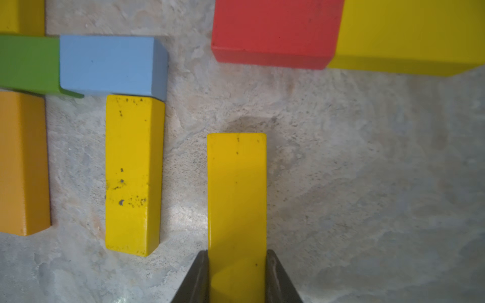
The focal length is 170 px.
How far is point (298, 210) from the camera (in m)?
0.104
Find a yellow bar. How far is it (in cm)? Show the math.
Position in the image: (240, 181)
Edges: (208, 218), (266, 218)
Span in pixels = 266 - 208 = 58 px
True span ≈ 2.8 cm
Distance = focal length × true span / span in pixels = 170 × 2.8 / 58 = 8.2 cm
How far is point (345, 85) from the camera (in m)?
0.094
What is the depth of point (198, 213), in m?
0.113
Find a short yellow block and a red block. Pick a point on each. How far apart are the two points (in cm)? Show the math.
Short yellow block: at (135, 115), depth ≈ 9.8 cm
Red block: at (275, 33), depth ≈ 8.4 cm
Gap across the image ≈ 8.5 cm
Depth gap = 9.8 - 8.4 = 1.4 cm
Total distance = √(gap across the image² + depth gap²) = √(8.5² + 1.4²) = 8.6 cm
